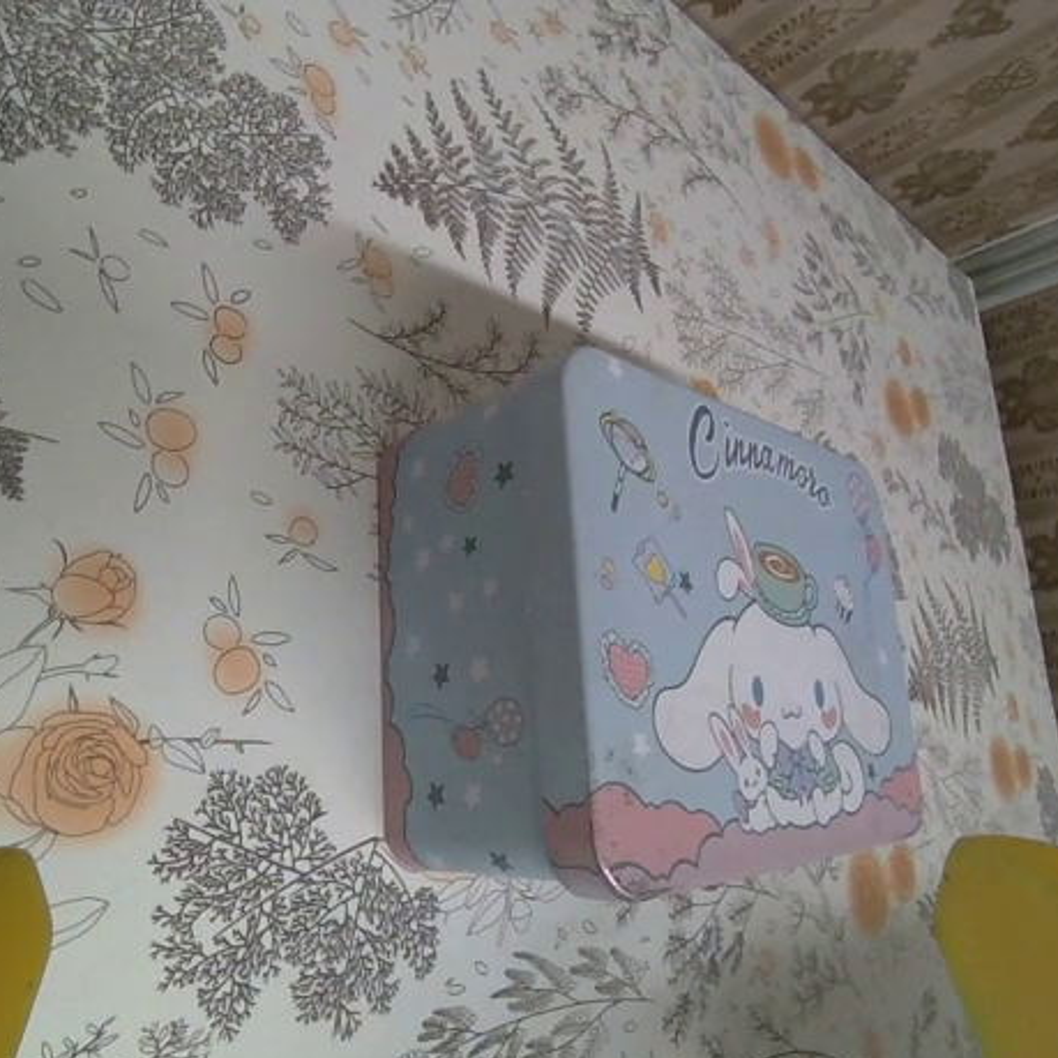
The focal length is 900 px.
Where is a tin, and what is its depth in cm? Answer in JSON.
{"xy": [651, 623], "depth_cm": 21.3}
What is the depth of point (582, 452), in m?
0.208
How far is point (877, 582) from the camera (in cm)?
30.7
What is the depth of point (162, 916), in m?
0.196
